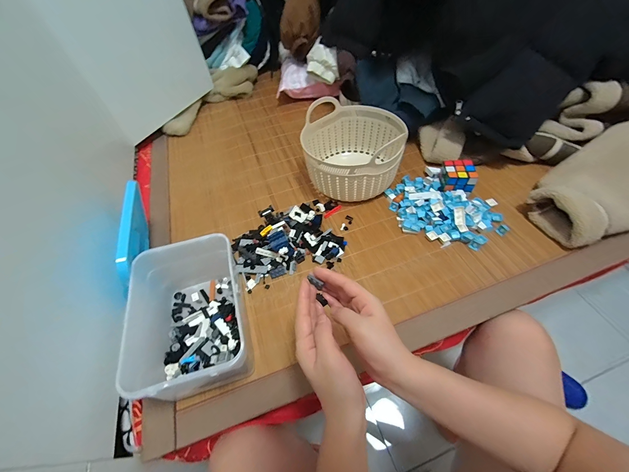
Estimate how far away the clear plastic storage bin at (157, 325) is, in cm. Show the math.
Edges: (183, 240), (183, 398)
Physical size ≈ 24.8 cm
Size in pixels = 398 − 240 = 158 px
Focal length ≈ 270 px
Depth = focal length × physical size / size in pixels = 270 × 24.8 / 158 = 42.4 cm
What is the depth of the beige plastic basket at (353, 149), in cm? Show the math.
Edges: (299, 138), (407, 138)
Physical size ≈ 25.1 cm
Size in pixels = 407 − 299 = 108 px
Depth = focal length × physical size / size in pixels = 270 × 25.1 / 108 = 62.8 cm
